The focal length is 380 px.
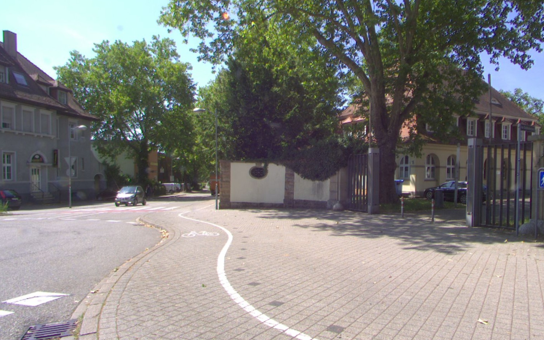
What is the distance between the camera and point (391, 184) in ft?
68.5

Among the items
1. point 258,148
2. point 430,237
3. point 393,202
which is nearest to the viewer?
point 430,237

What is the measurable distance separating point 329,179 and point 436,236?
390 inches

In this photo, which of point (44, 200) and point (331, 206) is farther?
point (44, 200)

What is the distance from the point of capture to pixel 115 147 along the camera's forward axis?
1867 inches

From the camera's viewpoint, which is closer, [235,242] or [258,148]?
[235,242]

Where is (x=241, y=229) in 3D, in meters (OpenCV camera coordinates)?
(-0.97, 1.85, 12.20)

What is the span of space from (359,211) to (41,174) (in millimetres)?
30235

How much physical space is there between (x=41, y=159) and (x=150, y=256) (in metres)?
33.0

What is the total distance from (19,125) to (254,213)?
25133mm

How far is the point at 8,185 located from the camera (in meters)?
32.3

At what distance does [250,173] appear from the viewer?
897 inches

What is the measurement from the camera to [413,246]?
8.68 m

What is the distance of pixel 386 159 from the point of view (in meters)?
20.8

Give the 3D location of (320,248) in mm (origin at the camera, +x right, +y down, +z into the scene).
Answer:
(1100, 1713, 8417)

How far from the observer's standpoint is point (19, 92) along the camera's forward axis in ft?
108

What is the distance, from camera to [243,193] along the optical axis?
2277cm

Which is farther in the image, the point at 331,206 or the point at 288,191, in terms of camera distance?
the point at 288,191

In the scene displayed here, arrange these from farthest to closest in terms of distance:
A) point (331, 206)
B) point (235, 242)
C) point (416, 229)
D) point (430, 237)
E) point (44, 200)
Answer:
point (44, 200) → point (331, 206) → point (416, 229) → point (430, 237) → point (235, 242)

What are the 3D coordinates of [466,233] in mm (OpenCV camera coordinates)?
(6126, 1897, 11278)

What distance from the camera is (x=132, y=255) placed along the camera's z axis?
842 cm

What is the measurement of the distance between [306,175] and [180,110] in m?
29.1

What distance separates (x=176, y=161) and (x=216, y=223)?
67.6 meters
